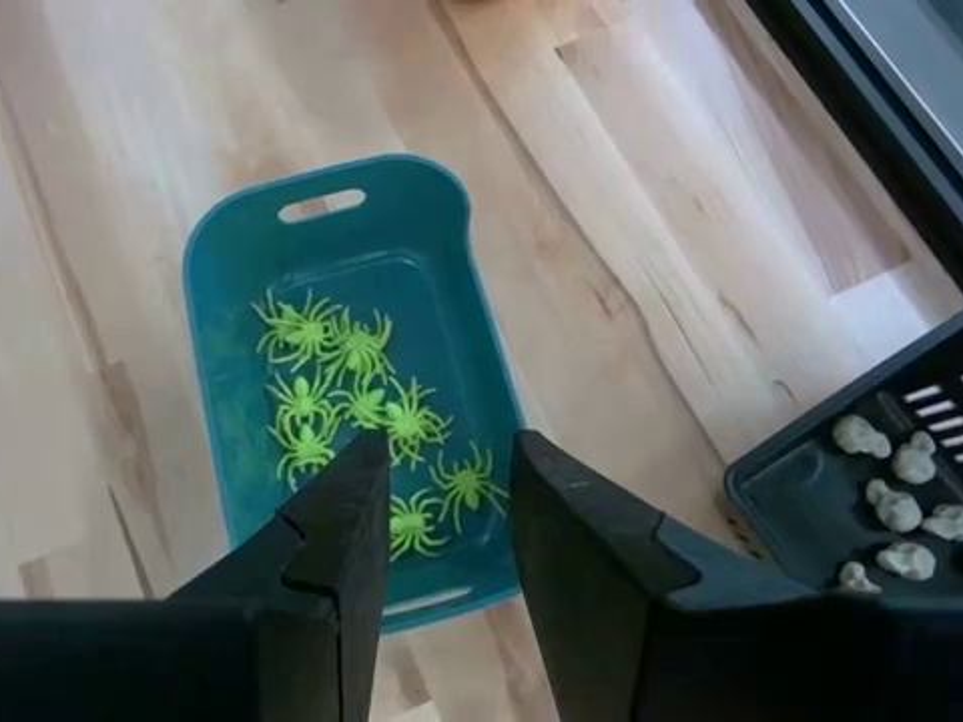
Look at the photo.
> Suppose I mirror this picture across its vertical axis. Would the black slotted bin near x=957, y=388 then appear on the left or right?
Left
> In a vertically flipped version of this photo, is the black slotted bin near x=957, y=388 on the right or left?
Right
